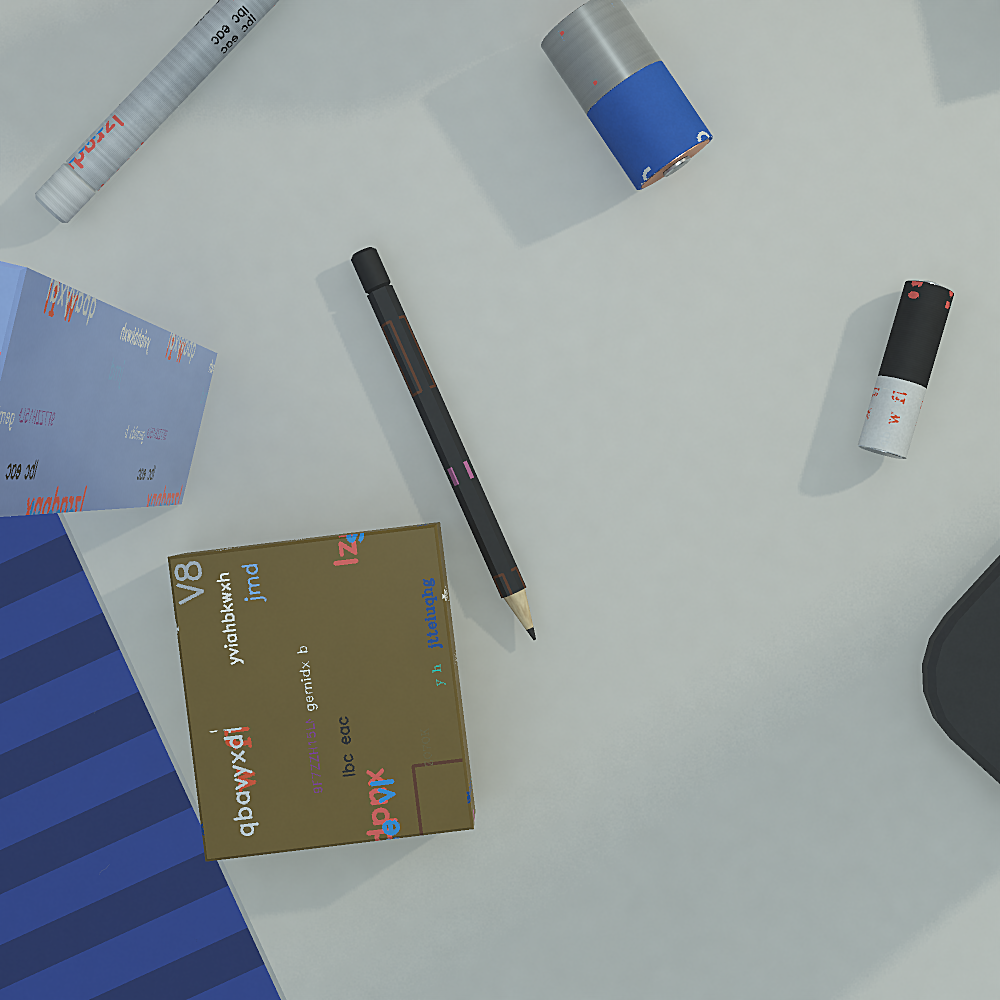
1. How far does the box @ 322,691 lie from the point of view of this shot (centimetres)?
Looking through the camera, the box @ 322,691 is about 45.8 centimetres away.
2. How far from the camera would you say the pencil @ 443,433 is (centimetres)?
The pencil @ 443,433 appears at a camera distance of 47.7 centimetres.
3. Give me the range from the camera to the battery @ 626,91. (in centimetres)
In this image, the depth of the battery @ 626,91 is roughly 45.7 centimetres.
4. Is the spot at 107,643 nearer the camera than the spot at 252,791, or is it the reverse?
In this photo, of the spot at 107,643 and the spot at 252,791, the one closer to the camera is the spot at 252,791.
5. Compute the norm of the vector from the box @ 322,691 to the battery @ 626,91. (in centimetres)
The battery @ 626,91 lies at a distance from the box @ 322,691 of about 18.7 centimetres.
6. Estimate the camera's range to the spot at 81,486. (in centimetres)
The camera sees the spot at 81,486 at a depth of 36.4 centimetres.
